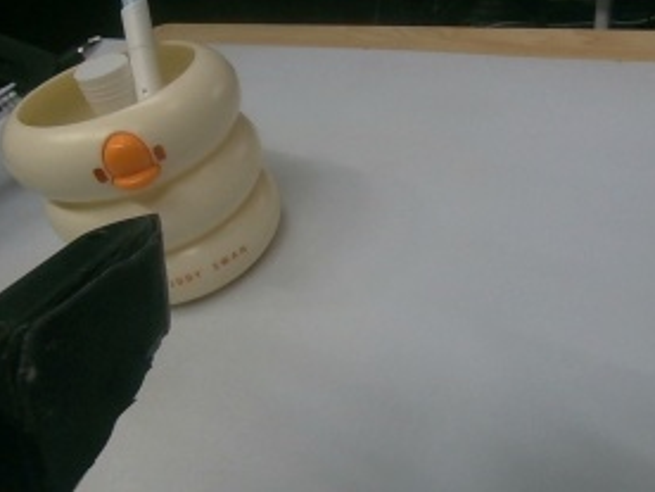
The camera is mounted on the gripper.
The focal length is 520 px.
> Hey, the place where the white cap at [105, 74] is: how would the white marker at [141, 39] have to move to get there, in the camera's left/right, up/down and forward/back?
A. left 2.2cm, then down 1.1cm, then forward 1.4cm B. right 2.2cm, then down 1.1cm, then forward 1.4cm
A. left 2.2cm, then down 1.1cm, then forward 1.4cm
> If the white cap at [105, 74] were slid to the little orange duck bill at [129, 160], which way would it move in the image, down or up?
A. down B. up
A. down
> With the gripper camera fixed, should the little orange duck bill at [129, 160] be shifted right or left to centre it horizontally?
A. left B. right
B. right
